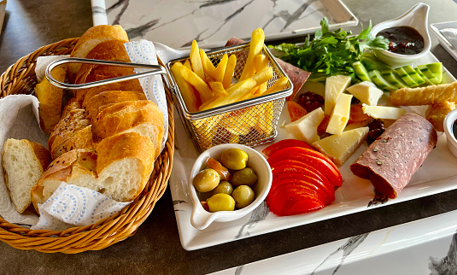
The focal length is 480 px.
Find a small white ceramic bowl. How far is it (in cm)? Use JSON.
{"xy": [259, 187], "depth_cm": 43.0}
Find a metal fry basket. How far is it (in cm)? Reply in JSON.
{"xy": [236, 114], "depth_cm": 46.3}
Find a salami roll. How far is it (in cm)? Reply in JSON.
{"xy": [396, 154], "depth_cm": 45.0}
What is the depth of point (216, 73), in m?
0.466
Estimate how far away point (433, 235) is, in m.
0.434
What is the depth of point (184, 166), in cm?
47.8
